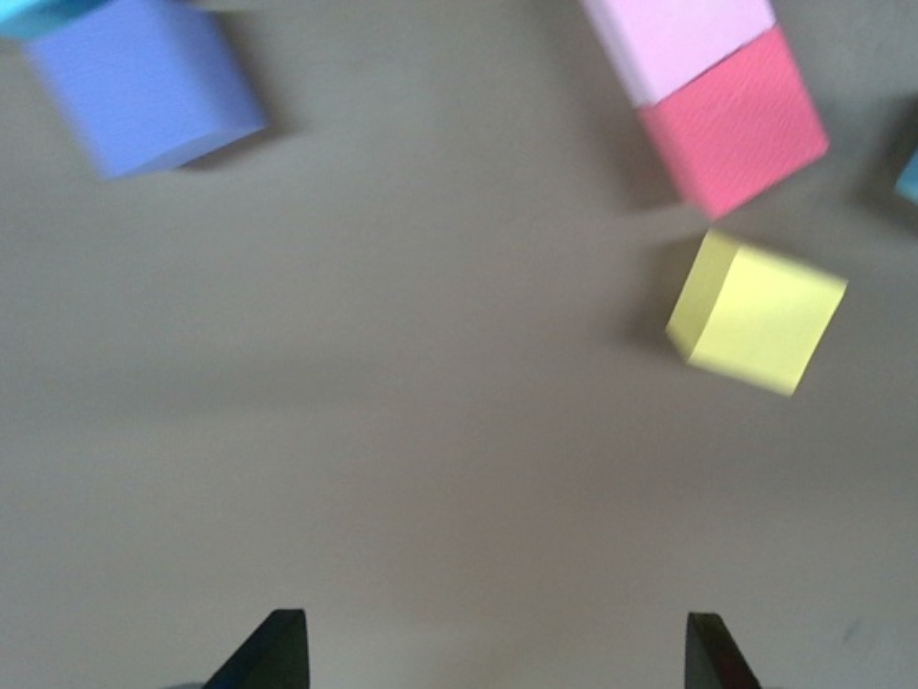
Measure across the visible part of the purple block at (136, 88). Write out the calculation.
True span ≈ 8.4 cm
Edges: (70, 122), (226, 44)
Apparent span = √((226 - 70)² + (122 - 44)²) = 174 px
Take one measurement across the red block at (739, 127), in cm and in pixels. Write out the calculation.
True span ≈ 6.0 cm
Edges: (706, 72), (773, 183)
Apparent span = √((773 - 706)² + (183 - 72)²) = 130 px
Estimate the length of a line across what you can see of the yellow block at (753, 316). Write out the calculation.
True span ≈ 8.0 cm
Edges: (683, 289), (818, 341)
Apparent span = √((818 - 683)² + (341 - 289)²) = 145 px
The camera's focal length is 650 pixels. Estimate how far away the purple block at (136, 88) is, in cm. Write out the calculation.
Depth = focal length × true span / apparent span = 650 × 8.4 / 174 = 31.4 cm
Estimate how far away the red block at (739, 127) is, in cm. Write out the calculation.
Depth = focal length × true span / apparent span = 650 × 6.0 / 130 = 30.0 cm
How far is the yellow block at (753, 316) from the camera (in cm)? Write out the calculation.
Depth = focal length × true span / apparent span = 650 × 8.0 / 145 = 35.9 cm
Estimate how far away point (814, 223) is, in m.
0.372
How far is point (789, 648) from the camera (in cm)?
50.5
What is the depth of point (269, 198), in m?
0.363
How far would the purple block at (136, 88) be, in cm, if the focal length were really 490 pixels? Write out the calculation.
Depth = focal length × true span / apparent span = 490 × 8.4 / 174 = 23.7 cm
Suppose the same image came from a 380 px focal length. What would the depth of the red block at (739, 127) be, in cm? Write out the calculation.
Depth = focal length × true span / apparent span = 380 × 6.0 / 130 = 17.5 cm
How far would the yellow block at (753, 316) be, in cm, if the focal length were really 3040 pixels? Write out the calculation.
Depth = focal length × true span / apparent span = 3040 × 8.0 / 145 = 167.7 cm
